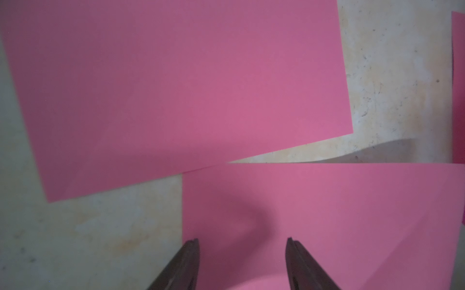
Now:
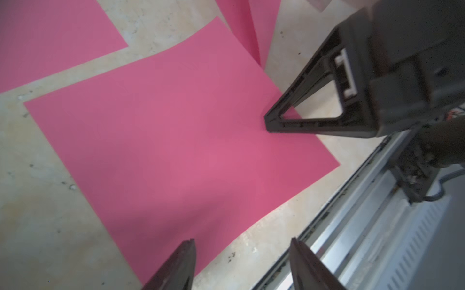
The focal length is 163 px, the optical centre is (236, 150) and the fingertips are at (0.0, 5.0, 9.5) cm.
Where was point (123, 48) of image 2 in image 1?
[347, 135]
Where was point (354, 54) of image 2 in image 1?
out of view
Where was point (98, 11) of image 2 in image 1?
[340, 74]
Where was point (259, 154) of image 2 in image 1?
out of view
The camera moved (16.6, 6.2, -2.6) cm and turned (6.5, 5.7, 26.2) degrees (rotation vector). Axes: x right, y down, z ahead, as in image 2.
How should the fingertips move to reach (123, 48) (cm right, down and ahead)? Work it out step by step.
Match in image 1: (347, 135)
Lens distortion: small
With the camera's turn undone = (347, 135) rotated by (-6.5, -5.7, -26.2) degrees = (311, 113)
Disparity in x = 311 − 123 = 188 px
Pixels from centre = 311 − 236 = 75 px
Depth = (focal length × move right − pixels from centre × move ahead) / disparity = (163 × 16.6 − 75 × (-2.6)) / 188 = (2705.8 − (-195)) / 188 = 2900.8 / 188 = 15.4 cm
Right of the camera ≈ -10.7 cm
Down from the camera ≈ -9.1 cm
Offset = (right, down, depth) − fingertips = (-10.7, -9.1, 15.4) − (0.0, 5.0, 9.5) = (-10.7, -14.1, 5.9) cm
Would closing now pinch that exact spot? no
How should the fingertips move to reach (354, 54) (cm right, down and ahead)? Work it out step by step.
Match in image 1: out of view, so can't triangulate
Estimated depth ≈ 8.9 cm
Right of the camera ≈ 6.5 cm
Down from the camera ≈ -4.9 cm
Offset = (right, down, depth) − fingertips = (6.5, -4.9, 8.9) − (0.0, 5.0, 9.5) = (6.5, -9.9, -0.6) cm
Would closing now pinch that exact spot? no
